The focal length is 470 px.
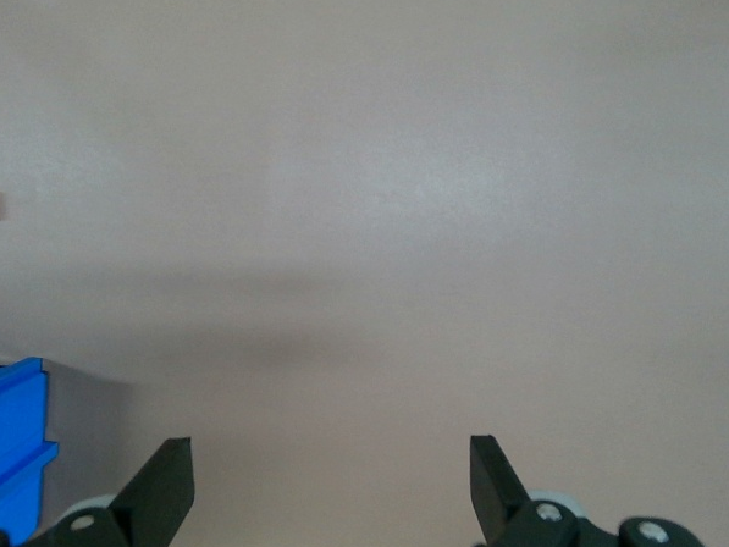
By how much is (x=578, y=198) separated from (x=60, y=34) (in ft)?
2.243

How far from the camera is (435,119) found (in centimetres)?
59.7

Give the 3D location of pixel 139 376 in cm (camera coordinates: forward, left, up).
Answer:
(63.1, 30.2, -13.9)

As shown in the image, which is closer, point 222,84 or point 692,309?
point 222,84

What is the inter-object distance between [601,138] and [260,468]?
0.631 m

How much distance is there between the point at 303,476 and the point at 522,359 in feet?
1.116

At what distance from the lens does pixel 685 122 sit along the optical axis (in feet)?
1.975

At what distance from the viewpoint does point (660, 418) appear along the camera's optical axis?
0.650 metres

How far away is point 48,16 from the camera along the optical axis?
57.4 centimetres

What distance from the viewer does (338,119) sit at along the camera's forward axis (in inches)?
23.42

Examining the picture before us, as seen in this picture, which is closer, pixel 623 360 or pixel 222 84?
pixel 222 84

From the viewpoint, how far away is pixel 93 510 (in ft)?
0.355

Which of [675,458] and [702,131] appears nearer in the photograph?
[702,131]

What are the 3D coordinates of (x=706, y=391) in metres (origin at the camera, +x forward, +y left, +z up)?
(0.647, -0.471, -0.162)

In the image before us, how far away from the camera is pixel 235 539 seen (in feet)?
2.169

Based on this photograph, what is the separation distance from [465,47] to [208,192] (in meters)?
0.373

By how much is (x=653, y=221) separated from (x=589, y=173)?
4.27 inches

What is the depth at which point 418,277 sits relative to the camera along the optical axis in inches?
24.48

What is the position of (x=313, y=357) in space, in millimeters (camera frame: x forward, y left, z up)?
(632, 68, -112)

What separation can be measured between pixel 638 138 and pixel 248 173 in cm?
50.2

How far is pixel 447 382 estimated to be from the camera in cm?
63.9
